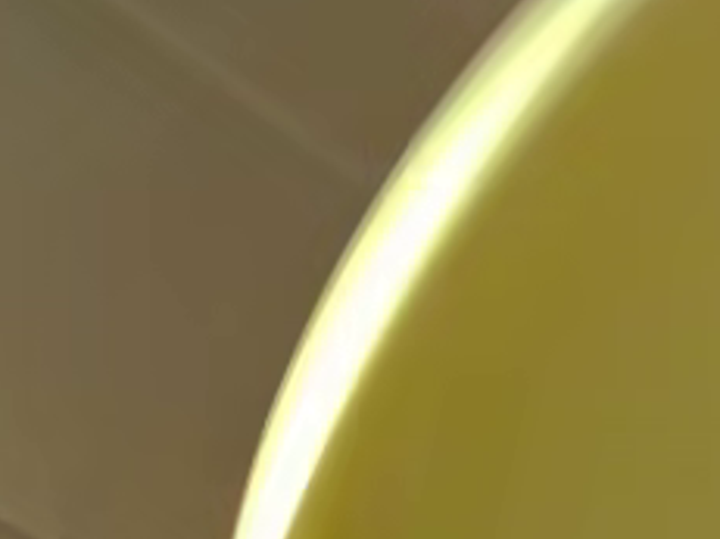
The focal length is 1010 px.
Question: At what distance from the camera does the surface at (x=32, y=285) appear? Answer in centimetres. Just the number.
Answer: 74.1

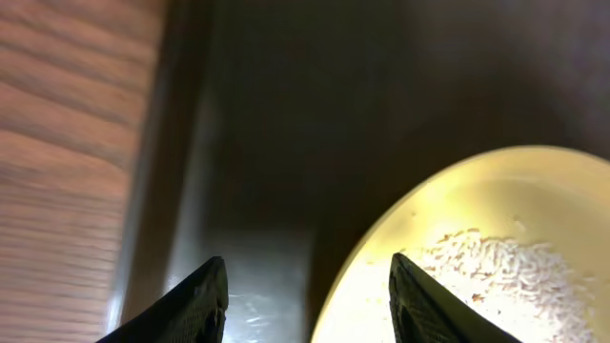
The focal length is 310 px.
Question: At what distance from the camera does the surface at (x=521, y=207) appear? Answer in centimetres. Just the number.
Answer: 14.1

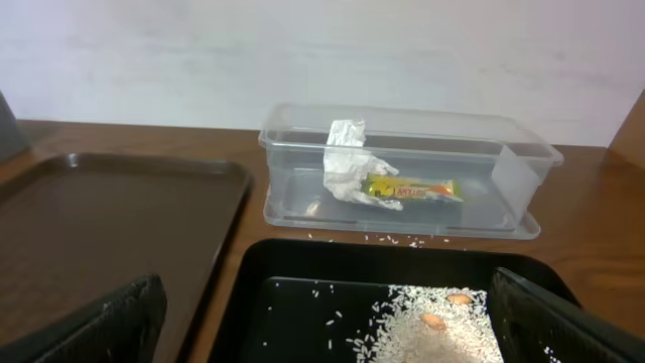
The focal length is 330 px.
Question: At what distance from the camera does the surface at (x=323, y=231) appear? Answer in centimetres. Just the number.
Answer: 37.5

